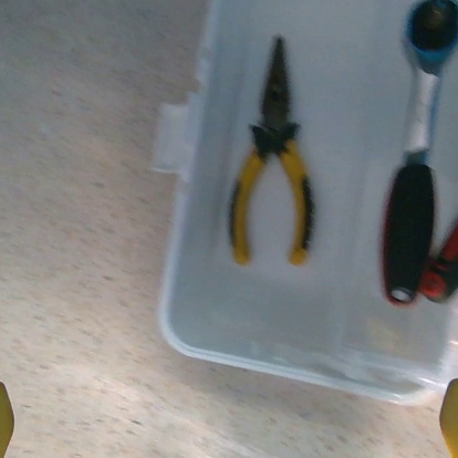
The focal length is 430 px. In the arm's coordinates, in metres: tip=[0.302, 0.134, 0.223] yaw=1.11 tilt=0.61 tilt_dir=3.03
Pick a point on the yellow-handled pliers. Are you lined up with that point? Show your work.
Yellow-handled pliers: pixel (274, 133)
Spot straight below the gripper: (296, 324)
Gap right in the image ≈ -0.009 m
Gap up in the image ≈ 0.132 m
Image right, in the arm's axes = (cos(yaw), sin(yaw)) = (cos(1.11), sin(1.11)) = (0.445, 0.896)
Image up, in the arm's axes = (-sin(yaw), cos(yaw)) = (-0.896, 0.445)
Move = gap right × image right + gap up × image up = -0.009 × (0.445, 0.896) + 0.132 × (-0.896, 0.445) = (-0.122, 0.051) m
Goal = tip + move = (0.302, 0.134) + (-0.122, 0.051) = (0.180, 0.185) m
Distance to move = √((-0.122)² + 0.051²) = 0.132 m
Lined up (within 0.02 m)? 0.132 ≥ 0.02, so no
